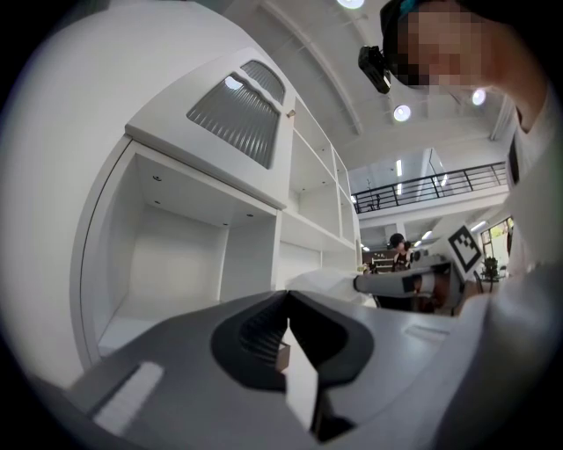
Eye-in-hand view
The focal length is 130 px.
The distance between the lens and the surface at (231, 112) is 8 in.
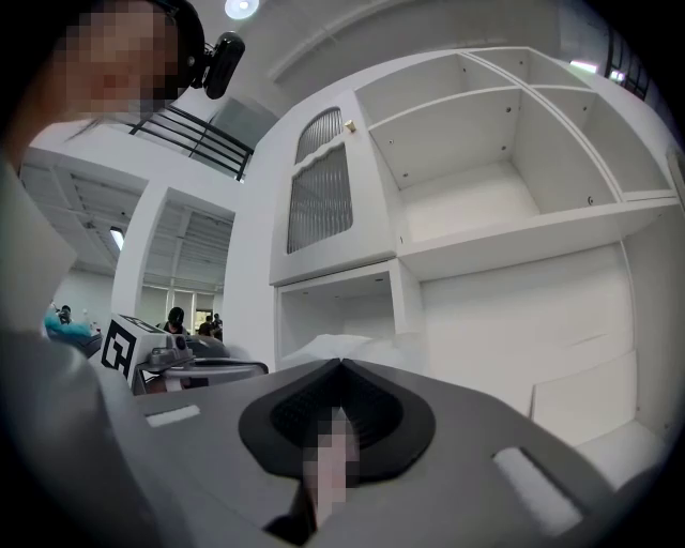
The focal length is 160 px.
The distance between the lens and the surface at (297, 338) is 15 in.
